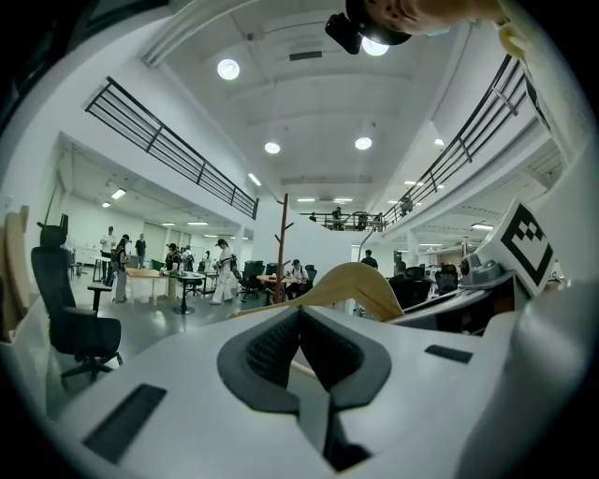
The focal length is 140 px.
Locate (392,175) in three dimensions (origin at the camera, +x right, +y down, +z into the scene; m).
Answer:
(4.588, -3.090, 5.865)

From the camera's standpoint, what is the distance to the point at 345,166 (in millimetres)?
6171

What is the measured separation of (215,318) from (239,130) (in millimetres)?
6065

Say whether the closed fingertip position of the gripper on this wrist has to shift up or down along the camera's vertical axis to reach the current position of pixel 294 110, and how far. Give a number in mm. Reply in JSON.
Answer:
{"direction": "up", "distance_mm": 4338}

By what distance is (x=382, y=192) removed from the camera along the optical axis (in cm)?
730.5

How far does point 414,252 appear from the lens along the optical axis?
3953 mm

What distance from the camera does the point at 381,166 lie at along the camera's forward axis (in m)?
5.74

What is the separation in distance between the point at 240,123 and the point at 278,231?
4.43 m

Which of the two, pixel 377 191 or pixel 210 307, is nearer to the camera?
pixel 210 307

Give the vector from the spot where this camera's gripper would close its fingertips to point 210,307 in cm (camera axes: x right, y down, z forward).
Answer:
(-215.3, 162.0, 277.8)

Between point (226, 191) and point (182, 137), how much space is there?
2.25 metres

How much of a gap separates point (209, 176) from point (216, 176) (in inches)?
14.46

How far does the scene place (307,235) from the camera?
5.41 m

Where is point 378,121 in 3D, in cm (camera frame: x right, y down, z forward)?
(273.7, -404.1, 365.1)

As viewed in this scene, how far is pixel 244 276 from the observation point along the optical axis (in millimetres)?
4903

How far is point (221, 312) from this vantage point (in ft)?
9.10

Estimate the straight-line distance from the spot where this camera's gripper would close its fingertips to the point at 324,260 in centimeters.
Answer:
517.9

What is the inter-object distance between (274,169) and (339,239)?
4816 millimetres

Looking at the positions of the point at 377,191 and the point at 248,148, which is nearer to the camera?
the point at 248,148

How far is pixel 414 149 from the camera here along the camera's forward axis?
4.14 meters

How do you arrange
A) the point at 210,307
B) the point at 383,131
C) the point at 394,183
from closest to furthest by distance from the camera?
the point at 210,307
the point at 383,131
the point at 394,183

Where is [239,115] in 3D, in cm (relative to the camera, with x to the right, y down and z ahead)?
(-208.1, -427.9, 377.8)

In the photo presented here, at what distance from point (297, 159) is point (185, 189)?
15.974ft

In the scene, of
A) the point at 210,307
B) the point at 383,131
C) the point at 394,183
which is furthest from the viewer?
the point at 394,183

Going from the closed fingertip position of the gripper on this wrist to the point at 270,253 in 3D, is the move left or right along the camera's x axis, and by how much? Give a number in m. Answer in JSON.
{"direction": "left", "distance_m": 1.142}

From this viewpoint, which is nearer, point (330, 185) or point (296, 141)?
point (296, 141)

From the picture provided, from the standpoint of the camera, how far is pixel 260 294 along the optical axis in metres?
4.86
